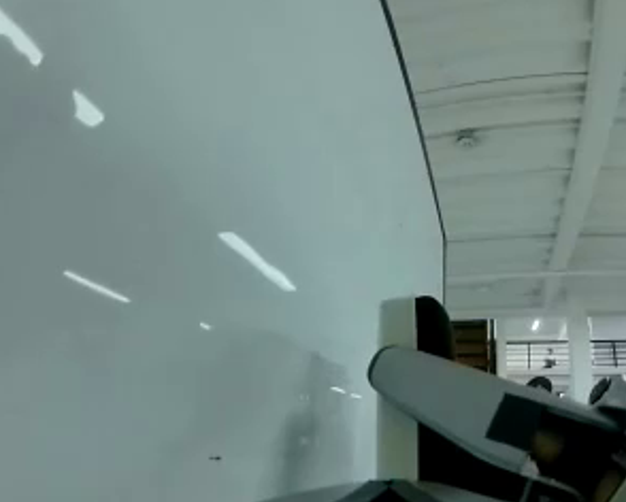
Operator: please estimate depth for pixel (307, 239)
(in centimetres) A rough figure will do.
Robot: approx. 20 centimetres
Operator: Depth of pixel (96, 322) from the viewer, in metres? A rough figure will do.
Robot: approx. 0.09 metres
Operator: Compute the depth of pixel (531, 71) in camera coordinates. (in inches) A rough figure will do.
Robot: approx. 60 inches
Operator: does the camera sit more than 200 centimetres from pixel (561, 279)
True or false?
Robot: true
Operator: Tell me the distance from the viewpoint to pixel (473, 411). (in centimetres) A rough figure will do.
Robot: approx. 10 centimetres
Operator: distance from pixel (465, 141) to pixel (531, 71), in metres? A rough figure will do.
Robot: approx. 0.66 metres
